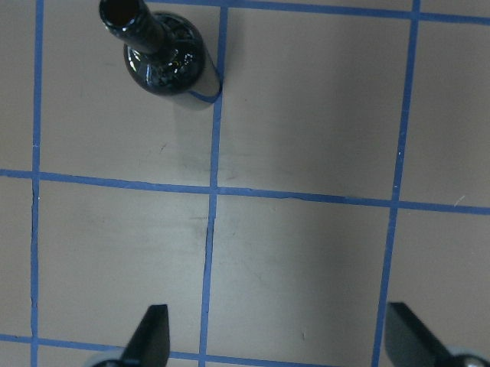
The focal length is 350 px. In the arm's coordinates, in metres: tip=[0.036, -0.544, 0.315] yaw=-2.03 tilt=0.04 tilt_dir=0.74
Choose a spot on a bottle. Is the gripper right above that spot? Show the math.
Bottle: at (167, 59)
Spot straight below the gripper: (265, 205)
Gap right in the picture ≈ -0.079 m
Gap up in the picture ≈ 0.145 m
Picture right, in the arm's axes = (cos(yaw), sin(yaw)) = (cos(-2.03), sin(-2.03)) = (-0.443, -0.896)
Picture up, in the arm's axes = (-sin(yaw), cos(yaw)) = (0.896, -0.443)
Move = gap right × picture right + gap up × picture up = -0.079 × (-0.443, -0.896) + 0.145 × (0.896, -0.443) = (0.165, 0.007) m
Target = tip + move = (0.036, -0.544) + (0.165, 0.007) = (0.201, -0.537) m
Distance to move = √(0.165² + 0.007²) = 0.165 m
Lined up (within 0.02 m)? 0.165 ≥ 0.02, so no
